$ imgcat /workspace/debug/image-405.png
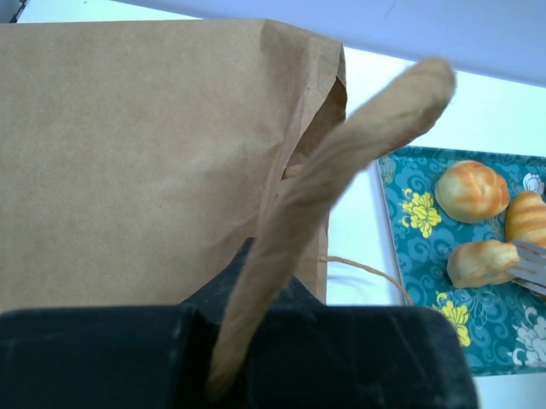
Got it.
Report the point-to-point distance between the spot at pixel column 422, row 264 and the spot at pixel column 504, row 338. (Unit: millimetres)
About 111 mm.

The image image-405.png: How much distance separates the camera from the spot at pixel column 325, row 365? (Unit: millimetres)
About 31 mm.

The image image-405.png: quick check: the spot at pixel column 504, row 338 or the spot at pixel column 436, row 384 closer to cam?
The spot at pixel column 436, row 384.

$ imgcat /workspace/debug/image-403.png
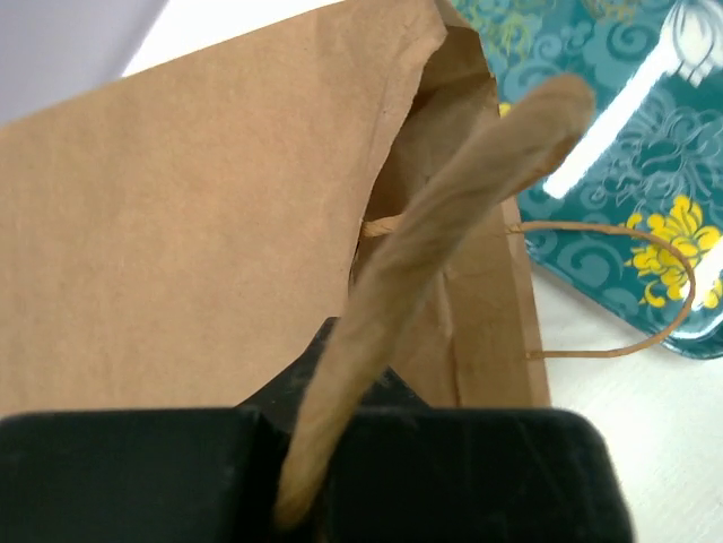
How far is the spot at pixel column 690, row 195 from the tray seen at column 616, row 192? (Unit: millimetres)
About 38 mm.

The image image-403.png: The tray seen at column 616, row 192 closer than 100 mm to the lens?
No.

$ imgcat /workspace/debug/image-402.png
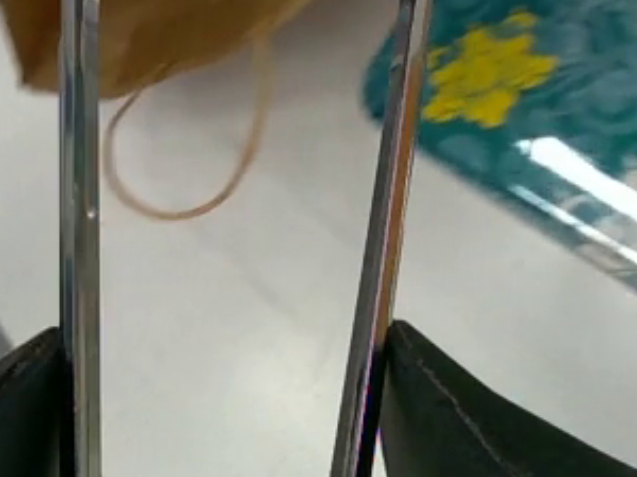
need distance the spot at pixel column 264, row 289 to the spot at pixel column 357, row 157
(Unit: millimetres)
About 83 mm.

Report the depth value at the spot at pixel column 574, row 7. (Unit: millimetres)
About 388 mm.

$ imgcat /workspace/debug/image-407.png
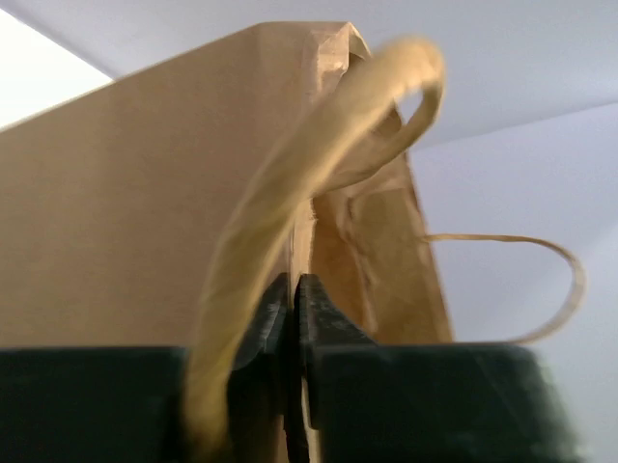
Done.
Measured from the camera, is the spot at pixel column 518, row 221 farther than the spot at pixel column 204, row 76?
Yes.

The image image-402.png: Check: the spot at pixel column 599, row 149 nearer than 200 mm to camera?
No.

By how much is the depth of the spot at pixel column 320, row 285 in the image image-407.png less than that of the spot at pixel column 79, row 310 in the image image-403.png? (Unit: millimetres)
97 mm.

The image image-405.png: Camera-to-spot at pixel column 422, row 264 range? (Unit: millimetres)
About 368 mm.

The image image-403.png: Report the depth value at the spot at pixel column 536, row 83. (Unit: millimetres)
About 271 mm.

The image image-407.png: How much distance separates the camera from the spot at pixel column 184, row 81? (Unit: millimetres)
About 183 mm.

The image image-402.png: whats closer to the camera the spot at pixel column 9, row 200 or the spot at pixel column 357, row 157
The spot at pixel column 357, row 157.

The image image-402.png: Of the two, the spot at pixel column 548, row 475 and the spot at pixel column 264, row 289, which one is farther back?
The spot at pixel column 264, row 289.

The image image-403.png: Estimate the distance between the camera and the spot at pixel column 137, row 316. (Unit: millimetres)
About 204 mm.

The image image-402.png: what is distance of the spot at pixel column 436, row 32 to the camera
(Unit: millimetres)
About 421 mm.

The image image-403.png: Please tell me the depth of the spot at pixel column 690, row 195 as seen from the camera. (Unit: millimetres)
About 248 mm.

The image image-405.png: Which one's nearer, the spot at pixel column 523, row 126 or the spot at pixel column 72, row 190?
The spot at pixel column 72, row 190.

